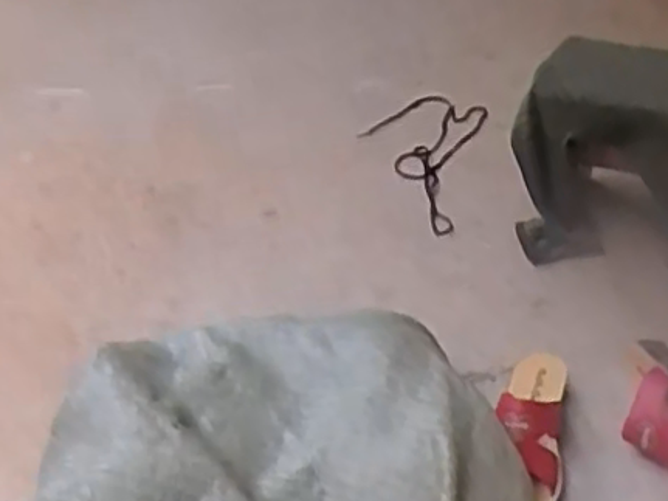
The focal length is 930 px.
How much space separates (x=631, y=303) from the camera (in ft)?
3.740

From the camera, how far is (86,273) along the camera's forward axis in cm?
148.0

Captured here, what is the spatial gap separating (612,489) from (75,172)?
103.8cm

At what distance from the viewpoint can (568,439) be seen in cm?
100.1

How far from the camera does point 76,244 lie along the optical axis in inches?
59.53

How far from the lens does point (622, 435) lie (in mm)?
965

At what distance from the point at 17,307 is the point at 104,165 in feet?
0.942

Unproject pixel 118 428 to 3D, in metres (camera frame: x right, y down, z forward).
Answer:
(-0.182, 0.153, 0.821)

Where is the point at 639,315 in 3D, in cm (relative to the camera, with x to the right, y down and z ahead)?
(37.7, 8.0, 111.8)

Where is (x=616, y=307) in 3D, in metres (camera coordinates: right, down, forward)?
(0.355, 0.072, 1.143)

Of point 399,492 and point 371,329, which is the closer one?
point 399,492

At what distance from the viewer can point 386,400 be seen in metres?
0.904

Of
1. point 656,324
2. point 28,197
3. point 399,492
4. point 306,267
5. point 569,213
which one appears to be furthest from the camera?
point 28,197

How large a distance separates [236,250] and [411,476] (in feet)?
2.263

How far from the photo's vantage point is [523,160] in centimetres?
123.3

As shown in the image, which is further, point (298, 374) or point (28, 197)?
point (28, 197)

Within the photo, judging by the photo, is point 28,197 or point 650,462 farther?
point 28,197

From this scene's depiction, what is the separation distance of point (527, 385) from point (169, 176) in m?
0.729

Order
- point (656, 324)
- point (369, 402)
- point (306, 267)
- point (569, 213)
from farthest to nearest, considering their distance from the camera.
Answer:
point (306, 267) > point (569, 213) > point (656, 324) > point (369, 402)

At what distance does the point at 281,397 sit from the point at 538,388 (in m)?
0.297

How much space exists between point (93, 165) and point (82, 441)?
841 mm

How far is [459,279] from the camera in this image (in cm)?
132.6

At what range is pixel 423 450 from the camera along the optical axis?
83.7 centimetres
